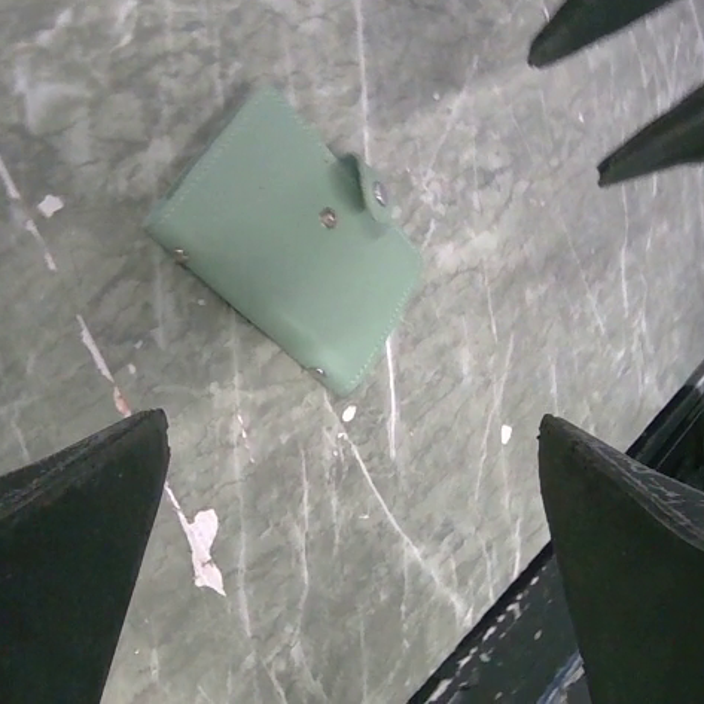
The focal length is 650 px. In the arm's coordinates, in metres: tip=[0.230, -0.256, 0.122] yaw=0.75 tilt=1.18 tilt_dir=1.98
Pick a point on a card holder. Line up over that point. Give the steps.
Card holder: pixel (270, 221)
Going straight down, the gripper lands at: (171, 436)
Gap right in the image ≈ 0.025 m
Gap up in the image ≈ 0.082 m
Image right, in the arm's axes = (cos(yaw), sin(yaw)) = (cos(0.75), sin(0.75)) = (0.732, 0.682)
Image up, in the arm's axes = (-sin(yaw), cos(yaw)) = (-0.682, 0.732)
Move = gap right · image right + gap up · image up = 0.025 · (0.732, 0.682) + 0.082 · (-0.682, 0.732) = (-0.038, 0.077) m
Target = tip + move = (0.230, -0.256) + (-0.038, 0.077) = (0.192, -0.179) m
Distance to move = √((-0.038)² + 0.077²) = 0.086 m
Lined up to begin with (within 0.02 m)? 0.086 ≥ 0.02, so no
